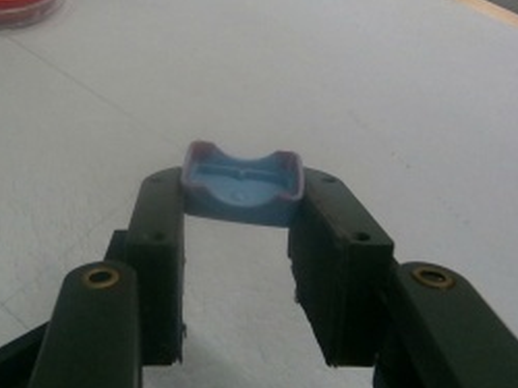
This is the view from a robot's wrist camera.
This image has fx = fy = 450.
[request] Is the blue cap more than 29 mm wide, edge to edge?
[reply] No
